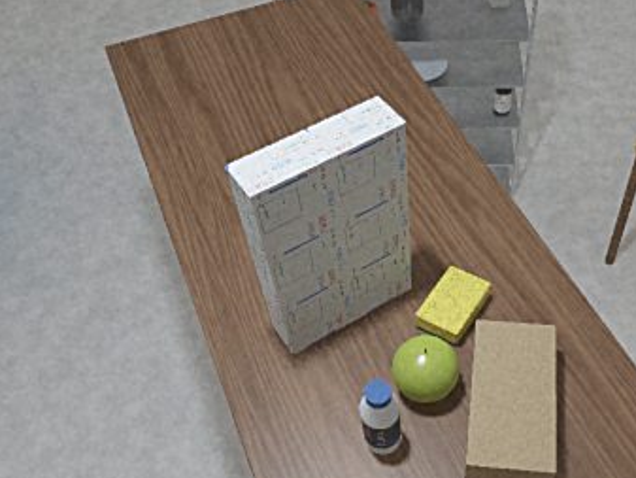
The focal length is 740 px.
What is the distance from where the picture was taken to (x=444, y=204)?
1.139m

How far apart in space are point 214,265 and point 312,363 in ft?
0.760

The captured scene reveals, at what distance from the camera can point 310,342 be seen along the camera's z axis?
0.993 meters

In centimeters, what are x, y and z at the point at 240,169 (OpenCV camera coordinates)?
(-7.7, -7.0, 79.9)

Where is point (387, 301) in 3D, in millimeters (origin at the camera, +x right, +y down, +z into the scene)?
(99, 88, 1028)

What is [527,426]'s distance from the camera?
0.817 meters

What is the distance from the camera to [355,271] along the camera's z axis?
945mm

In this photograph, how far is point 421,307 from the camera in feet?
3.206

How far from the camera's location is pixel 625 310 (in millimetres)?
2054

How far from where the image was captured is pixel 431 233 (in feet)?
3.623

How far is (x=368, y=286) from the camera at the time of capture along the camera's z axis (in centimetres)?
98.1

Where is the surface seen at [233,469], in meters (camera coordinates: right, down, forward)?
(-0.214, 0.591, 1.889)

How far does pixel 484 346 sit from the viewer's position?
895mm

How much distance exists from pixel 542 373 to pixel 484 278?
0.208 m
